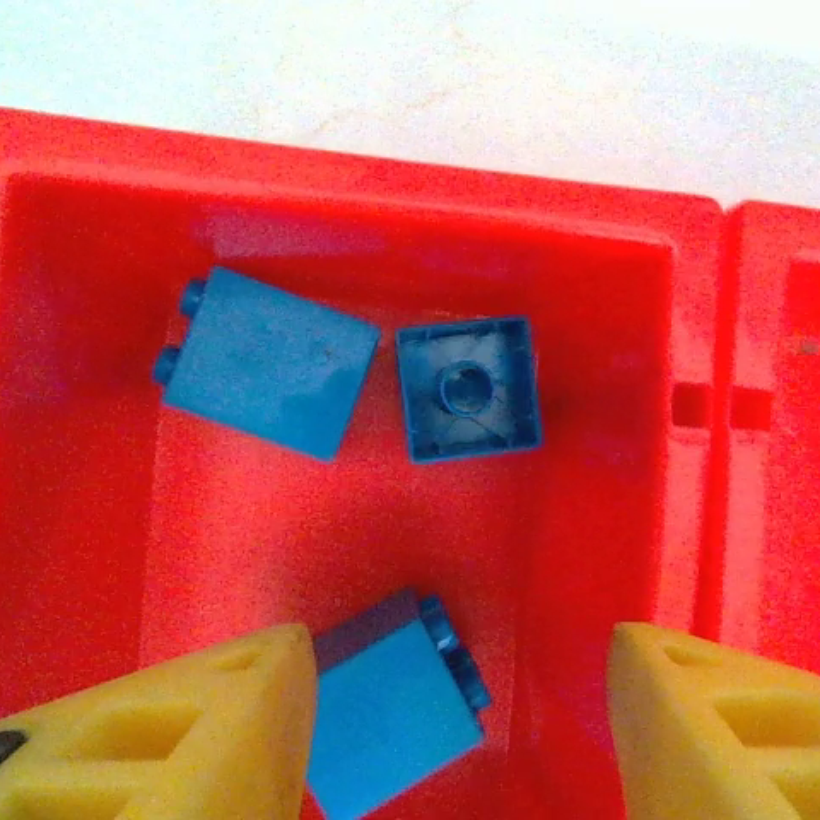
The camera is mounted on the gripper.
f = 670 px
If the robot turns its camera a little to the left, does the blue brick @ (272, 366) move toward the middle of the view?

Yes

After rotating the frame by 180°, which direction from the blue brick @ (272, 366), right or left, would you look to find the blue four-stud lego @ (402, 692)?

Left

